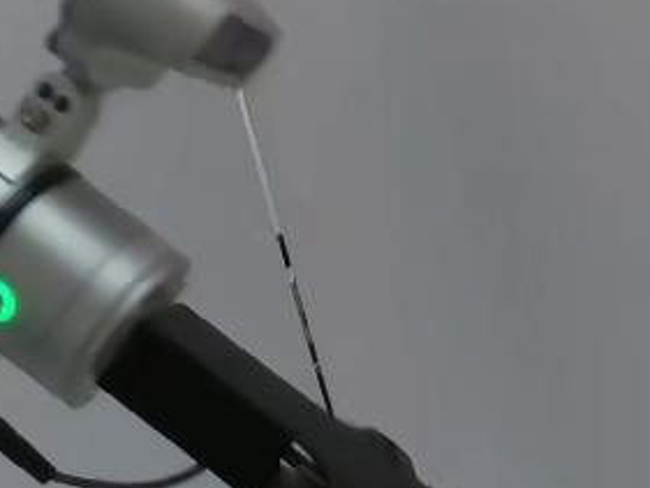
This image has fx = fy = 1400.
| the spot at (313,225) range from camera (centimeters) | 100 |
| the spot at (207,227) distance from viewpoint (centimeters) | 99 |
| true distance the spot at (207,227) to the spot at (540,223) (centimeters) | 28 |
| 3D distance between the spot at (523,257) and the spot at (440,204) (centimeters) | 8 |
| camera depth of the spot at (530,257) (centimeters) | 82 |
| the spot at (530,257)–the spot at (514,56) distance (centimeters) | 12 |
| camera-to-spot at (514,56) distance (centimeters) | 80 |
